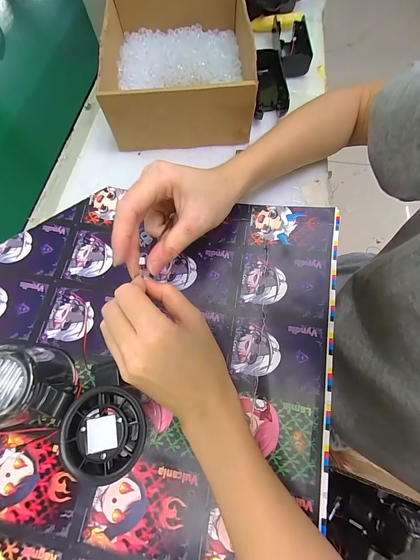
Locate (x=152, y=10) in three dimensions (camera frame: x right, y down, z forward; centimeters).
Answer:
(-8.2, -38.6, 36.3)

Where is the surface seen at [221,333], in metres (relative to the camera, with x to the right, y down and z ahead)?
(0.011, 0.052, 0.244)

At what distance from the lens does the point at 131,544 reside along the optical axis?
189mm

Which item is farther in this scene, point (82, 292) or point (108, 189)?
point (108, 189)

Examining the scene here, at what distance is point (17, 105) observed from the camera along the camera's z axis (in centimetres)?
67.1

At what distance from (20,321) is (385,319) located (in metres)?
0.36

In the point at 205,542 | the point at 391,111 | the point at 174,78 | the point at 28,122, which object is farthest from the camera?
the point at 28,122

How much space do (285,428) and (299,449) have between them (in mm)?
18

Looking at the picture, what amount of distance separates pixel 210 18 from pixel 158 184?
409 mm

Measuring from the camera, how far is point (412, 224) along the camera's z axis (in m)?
0.27

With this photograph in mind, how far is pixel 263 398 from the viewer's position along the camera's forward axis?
22.3 centimetres

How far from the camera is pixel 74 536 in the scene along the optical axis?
0.19 meters

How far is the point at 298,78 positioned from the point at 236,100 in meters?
0.16

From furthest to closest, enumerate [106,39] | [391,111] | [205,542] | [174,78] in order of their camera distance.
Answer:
[174,78]
[106,39]
[391,111]
[205,542]

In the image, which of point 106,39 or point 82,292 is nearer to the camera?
point 82,292

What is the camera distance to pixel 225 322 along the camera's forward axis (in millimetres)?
247

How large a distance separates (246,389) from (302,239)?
154mm

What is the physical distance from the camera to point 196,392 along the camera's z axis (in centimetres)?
17.0

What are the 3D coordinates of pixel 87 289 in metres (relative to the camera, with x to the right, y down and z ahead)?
(-0.126, 0.009, 0.261)

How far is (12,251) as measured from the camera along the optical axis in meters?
0.27

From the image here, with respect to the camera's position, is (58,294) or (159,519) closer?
(159,519)

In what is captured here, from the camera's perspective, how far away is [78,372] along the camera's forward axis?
234mm

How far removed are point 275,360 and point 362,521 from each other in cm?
48.0
